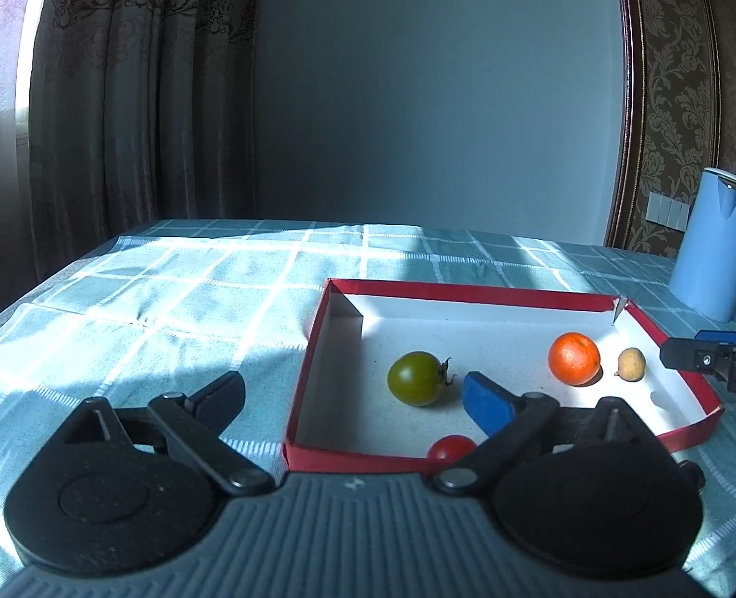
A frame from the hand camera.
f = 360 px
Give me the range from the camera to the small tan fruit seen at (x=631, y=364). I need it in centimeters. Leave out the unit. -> 24
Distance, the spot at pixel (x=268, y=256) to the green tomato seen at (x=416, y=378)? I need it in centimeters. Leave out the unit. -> 29
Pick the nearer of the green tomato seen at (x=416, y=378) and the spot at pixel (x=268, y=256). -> green tomato seen at (x=416, y=378)
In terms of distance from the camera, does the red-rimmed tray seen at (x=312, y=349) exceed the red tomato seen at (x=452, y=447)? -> yep
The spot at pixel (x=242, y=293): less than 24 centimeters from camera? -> nope
